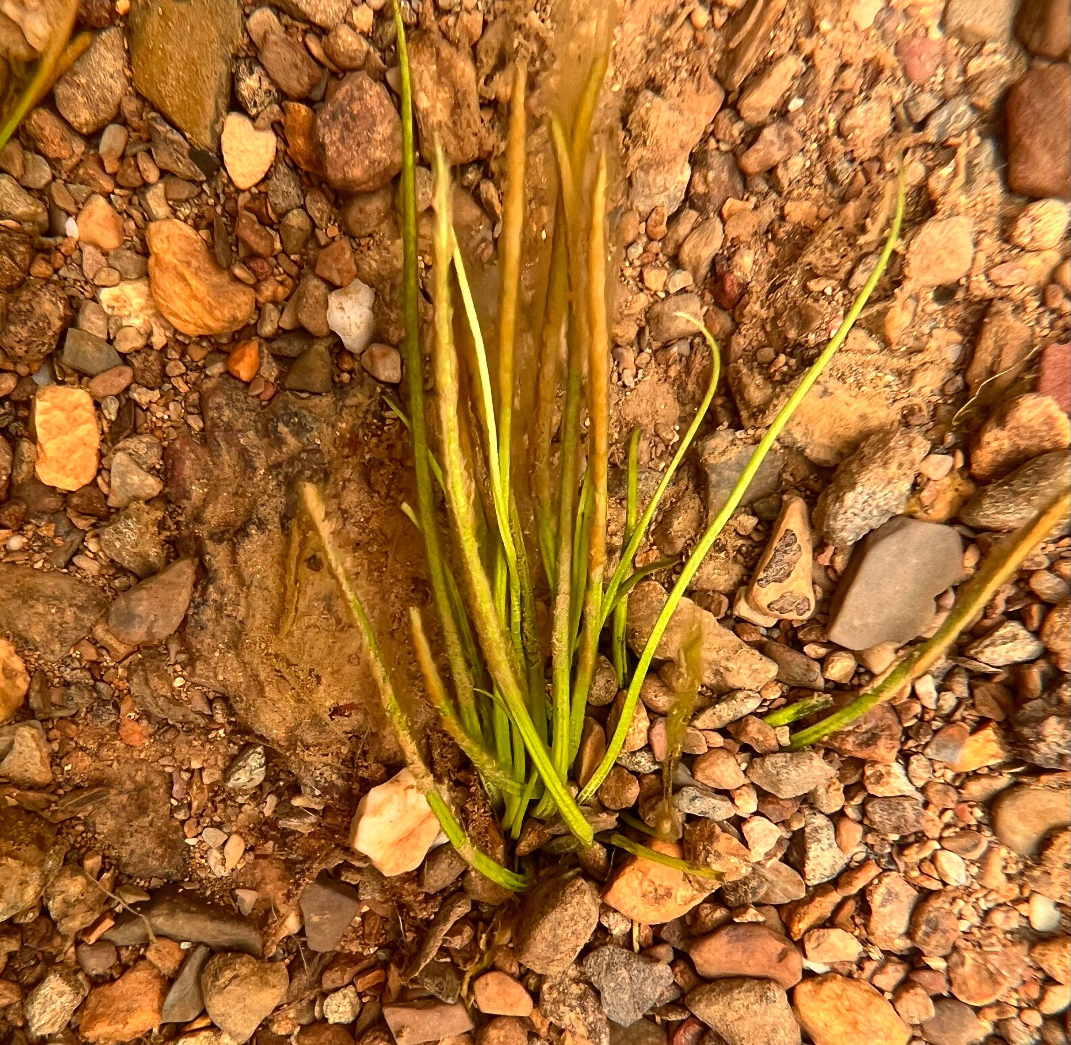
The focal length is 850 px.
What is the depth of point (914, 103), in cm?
11.6
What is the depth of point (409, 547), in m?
0.128
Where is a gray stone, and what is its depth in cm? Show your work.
Position in the image: (185, 924)
Opposite edges: (117, 919), (259, 934)
Size in pixels = √((259 − 117)² + (934 − 919)²) = 143 px
Physical size ≈ 2.2 cm
Depth = focal length × physical size ÷ size in pixels = 850 × 2.2 ÷ 143 = 13.1 cm
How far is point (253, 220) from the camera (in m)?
0.127
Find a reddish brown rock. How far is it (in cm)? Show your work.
Position in the image: (359, 135)
Opposite edges: (358, 73), (360, 192)
Size in pixels = √((360 − 358)² + (192 − 73)²) = 119 px
Physical size ≈ 1.7 cm
Depth = focal length × physical size ÷ size in pixels = 850 × 1.7 ÷ 119 = 12.1 cm
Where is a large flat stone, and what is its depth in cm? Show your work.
Position in the image: (894, 583)
Opposite edges: (837, 643), (948, 526)
Size in pixels = √((948 − 837)² + (643 − 526)²) = 161 px
Physical size ≈ 2.2 cm
Depth = focal length × physical size ÷ size in pixels = 850 × 2.2 ÷ 161 = 11.6 cm
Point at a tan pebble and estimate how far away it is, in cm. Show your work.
Position in the image: (65, 437)
Opposite edges: (60, 384), (71, 489)
Size in pixels = √((71 − 60)² + (489 − 384)²) = 106 px
Physical size ≈ 1.6 cm
Depth = focal length × physical size ÷ size in pixels = 850 × 1.6 ÷ 106 = 12.8 cm
